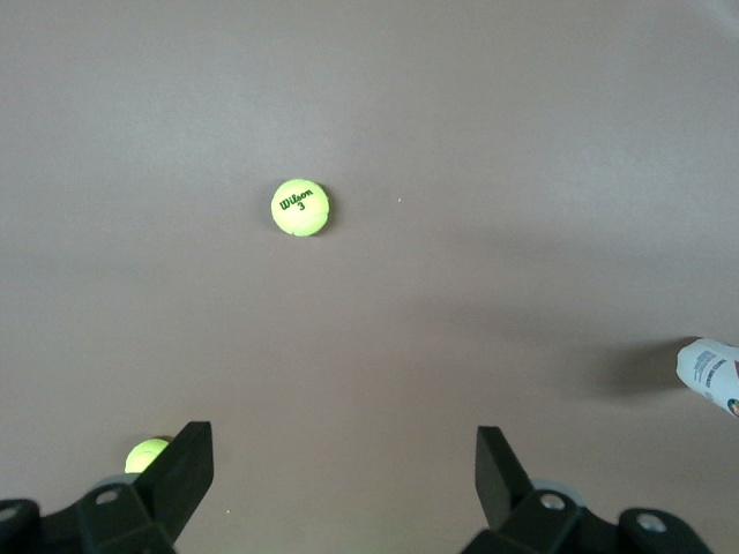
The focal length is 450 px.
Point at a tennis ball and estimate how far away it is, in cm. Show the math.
Location: (301, 201)
Edge pixels: (271, 207), (328, 207)
Span in pixels = 328 − 271 = 57 px
Actual span ≈ 6.6 cm
Depth = focal length × actual span ÷ span in pixels = 450 × 6.6 ÷ 57 = 52.1 cm
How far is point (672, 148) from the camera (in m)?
0.557
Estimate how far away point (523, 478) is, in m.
0.117
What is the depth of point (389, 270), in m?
0.595
